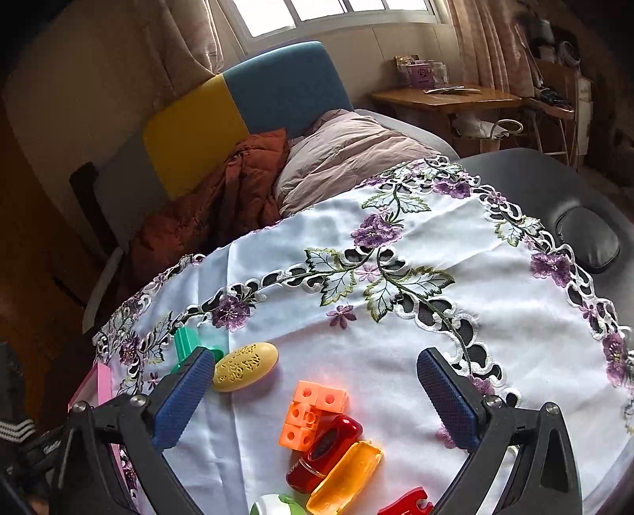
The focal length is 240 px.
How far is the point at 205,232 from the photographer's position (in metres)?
0.58

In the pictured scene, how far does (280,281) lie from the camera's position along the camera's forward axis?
303mm

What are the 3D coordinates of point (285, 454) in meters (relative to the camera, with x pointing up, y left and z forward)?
(-0.152, 0.026, 0.168)

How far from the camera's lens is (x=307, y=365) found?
221mm

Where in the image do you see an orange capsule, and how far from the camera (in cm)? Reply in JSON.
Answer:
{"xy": [344, 481], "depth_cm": 13.1}

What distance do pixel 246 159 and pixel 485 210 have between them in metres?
0.55

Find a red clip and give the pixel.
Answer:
(406,504)

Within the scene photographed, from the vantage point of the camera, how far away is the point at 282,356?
23.5 centimetres

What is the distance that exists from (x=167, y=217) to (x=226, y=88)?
50.1cm

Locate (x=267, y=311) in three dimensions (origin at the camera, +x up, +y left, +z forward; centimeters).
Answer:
(-4.0, 5.6, 27.9)

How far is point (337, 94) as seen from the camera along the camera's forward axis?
2.249 ft

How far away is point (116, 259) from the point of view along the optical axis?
81.1 cm

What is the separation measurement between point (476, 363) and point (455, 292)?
0.07 meters

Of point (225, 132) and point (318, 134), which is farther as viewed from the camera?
point (225, 132)

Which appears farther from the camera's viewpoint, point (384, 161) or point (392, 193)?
point (384, 161)

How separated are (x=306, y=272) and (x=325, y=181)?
0.25 m

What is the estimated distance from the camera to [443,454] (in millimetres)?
127

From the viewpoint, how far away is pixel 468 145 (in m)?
0.68

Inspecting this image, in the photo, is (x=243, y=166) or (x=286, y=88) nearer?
(x=243, y=166)
